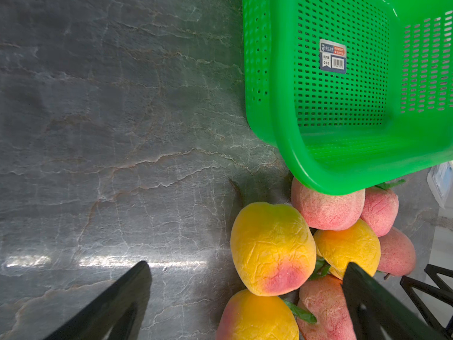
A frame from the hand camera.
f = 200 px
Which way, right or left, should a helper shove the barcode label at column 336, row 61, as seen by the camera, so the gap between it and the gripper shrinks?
left

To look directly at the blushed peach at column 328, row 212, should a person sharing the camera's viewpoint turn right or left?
right

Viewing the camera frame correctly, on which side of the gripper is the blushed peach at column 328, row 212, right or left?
right

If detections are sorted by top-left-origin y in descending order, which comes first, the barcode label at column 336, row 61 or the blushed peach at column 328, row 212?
the blushed peach

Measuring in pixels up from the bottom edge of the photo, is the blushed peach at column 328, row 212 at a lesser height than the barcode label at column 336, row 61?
yes

